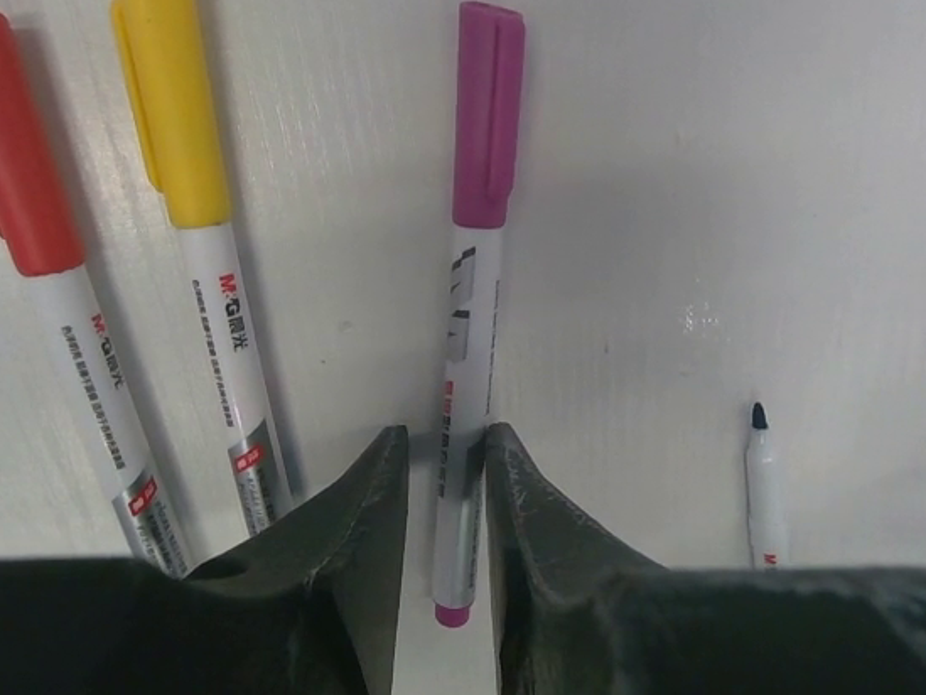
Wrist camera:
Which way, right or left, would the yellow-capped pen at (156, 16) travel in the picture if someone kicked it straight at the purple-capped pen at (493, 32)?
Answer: Right
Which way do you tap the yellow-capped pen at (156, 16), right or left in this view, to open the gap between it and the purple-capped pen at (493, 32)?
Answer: Left
